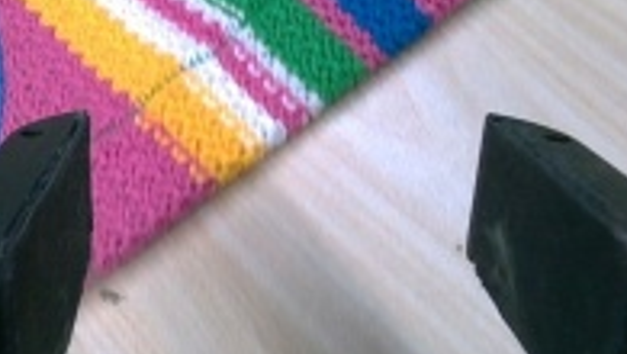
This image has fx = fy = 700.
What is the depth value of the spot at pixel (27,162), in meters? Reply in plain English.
The camera sees the spot at pixel (27,162) at a depth of 0.078 meters.
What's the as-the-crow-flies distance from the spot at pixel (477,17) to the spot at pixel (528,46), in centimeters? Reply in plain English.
Straight-line distance, the spot at pixel (477,17) to the spot at pixel (528,46): 1.4 centimeters.
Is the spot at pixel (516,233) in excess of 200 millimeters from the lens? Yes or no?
no
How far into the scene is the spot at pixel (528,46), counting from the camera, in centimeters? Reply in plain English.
From where the picture was taken, the spot at pixel (528,46) is about 17.1 centimeters away.
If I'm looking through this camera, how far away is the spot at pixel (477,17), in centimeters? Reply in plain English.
Measured from the camera, the spot at pixel (477,17) is 17.5 centimeters away.
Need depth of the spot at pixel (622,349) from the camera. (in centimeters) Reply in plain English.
The spot at pixel (622,349) has a depth from the camera of 7.6 centimeters.
